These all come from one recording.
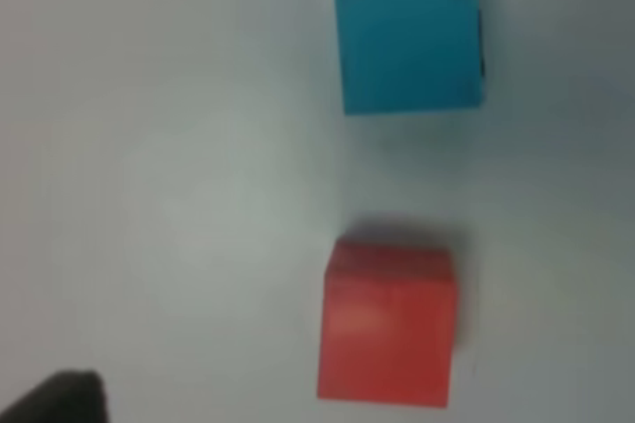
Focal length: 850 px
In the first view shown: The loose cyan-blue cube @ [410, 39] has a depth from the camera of 23.9 centimetres.
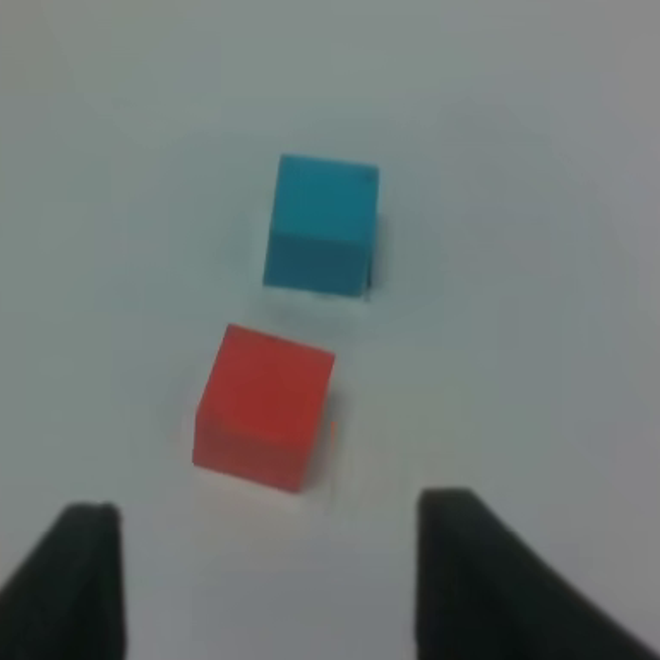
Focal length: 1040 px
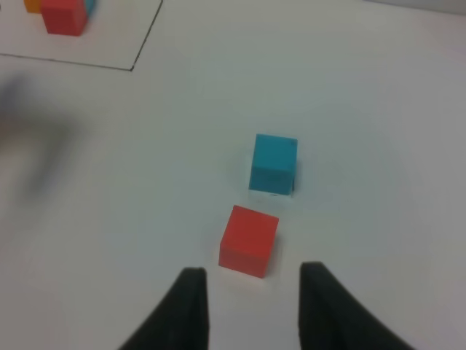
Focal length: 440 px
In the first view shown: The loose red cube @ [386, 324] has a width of 4.0 centimetres.
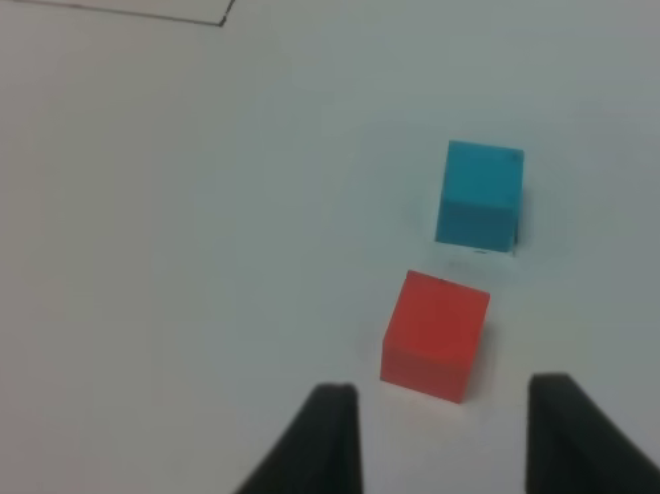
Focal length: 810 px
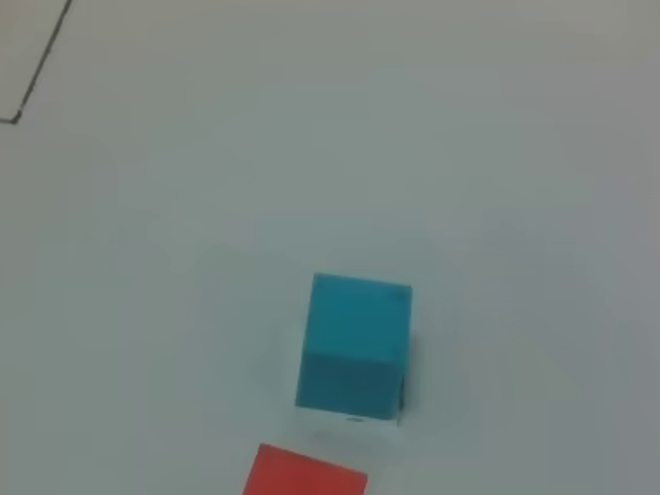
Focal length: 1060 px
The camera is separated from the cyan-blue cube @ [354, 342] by 41.1 centimetres.
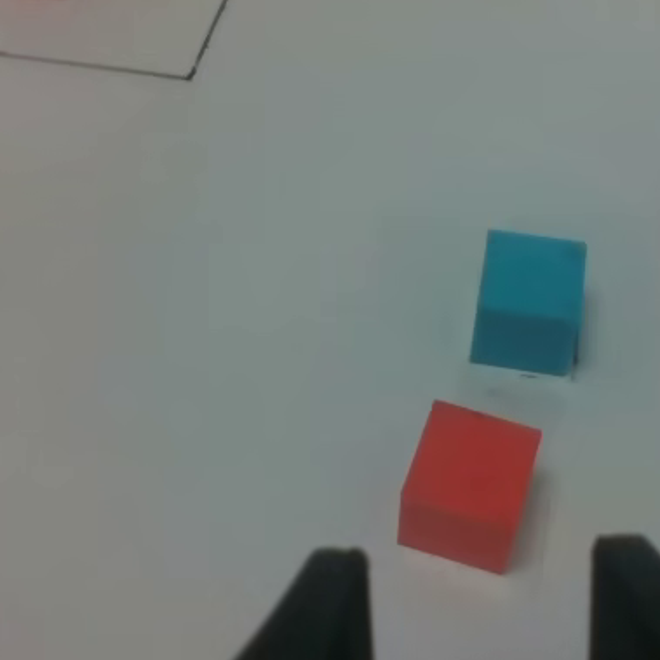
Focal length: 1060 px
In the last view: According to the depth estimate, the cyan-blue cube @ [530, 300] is 41.1 centimetres from the camera.
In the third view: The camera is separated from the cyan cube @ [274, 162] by 41.1 centimetres.
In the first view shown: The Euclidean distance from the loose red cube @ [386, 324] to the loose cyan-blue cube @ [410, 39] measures 8.4 centimetres.
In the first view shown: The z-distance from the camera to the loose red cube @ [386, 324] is 25.3 centimetres.
